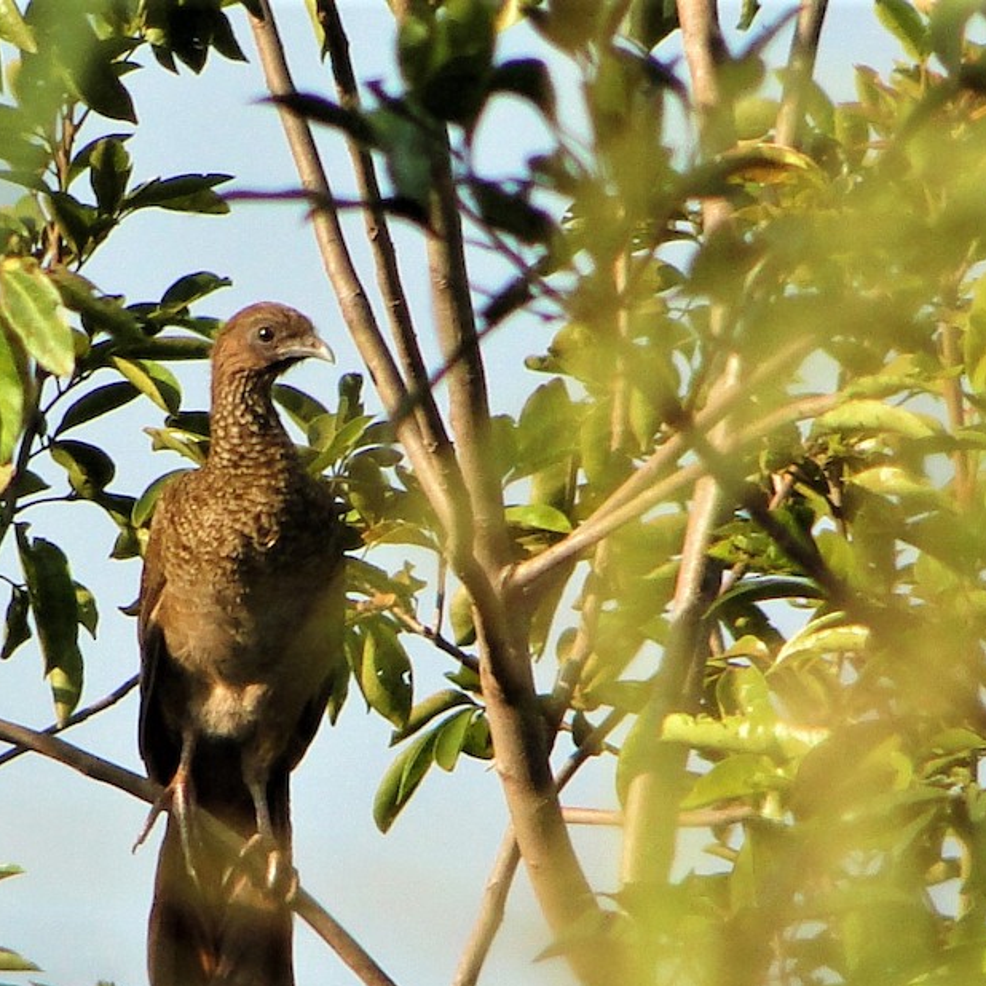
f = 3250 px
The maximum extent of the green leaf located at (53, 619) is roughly 0.11 m.
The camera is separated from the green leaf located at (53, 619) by 2.04 m.
